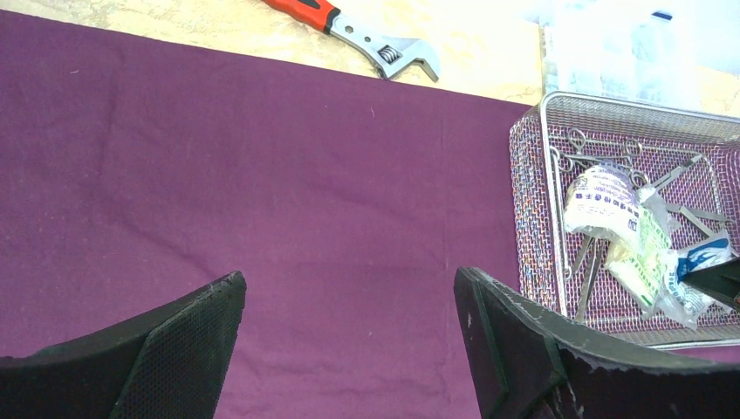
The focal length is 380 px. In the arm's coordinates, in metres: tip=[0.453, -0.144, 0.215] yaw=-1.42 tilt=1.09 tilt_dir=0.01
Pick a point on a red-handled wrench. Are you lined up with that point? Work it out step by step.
Red-handled wrench: pixel (393, 52)
Where the gripper would land, going straight down: (307, 288)
Offset right in the image ~ 0.076 m
Offset up in the image ~ 0.240 m
Image right, in the arm's axes = (cos(yaw), sin(yaw)) = (cos(-1.42), sin(-1.42)) = (0.150, -0.989)
Image up, in the arm's axes = (-sin(yaw), cos(yaw)) = (0.989, 0.150)
Move = offset right * image right + offset up * image up = 0.076 * (0.150, -0.989) + 0.240 * (0.989, 0.150) = (0.249, -0.039) m
Goal = tip + move = (0.453, -0.144) + (0.249, -0.039) = (0.702, -0.183) m
Distance to move = sqrt(0.249**2 + (-0.039)**2) = 0.252 m
Lined up (within 0.02 m)? 0.252 >= 0.02, so no
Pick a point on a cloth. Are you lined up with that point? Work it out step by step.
Cloth: pixel (202, 163)
Where the gripper would land, going straight down: (307, 288)
Offset right in the image ~ -0.097 m
Offset up in the image ~ 0.106 m
Image right, in the arm's axes = (cos(yaw), sin(yaw)) = (cos(-1.42), sin(-1.42)) = (0.150, -0.989)
Image up, in the arm's axes = (-sin(yaw), cos(yaw)) = (0.989, 0.150)
Move = offset right * image right + offset up * image up = -0.097 * (0.150, -0.989) + 0.106 * (0.989, 0.150) = (0.090, 0.112) m
Goal = tip + move = (0.453, -0.144) + (0.090, 0.112) = (0.543, -0.032) m
Distance to move = sqrt(0.090**2 + 0.112**2) = 0.144 m
Lined up (within 0.02 m)? 0.144 >= 0.02, so no
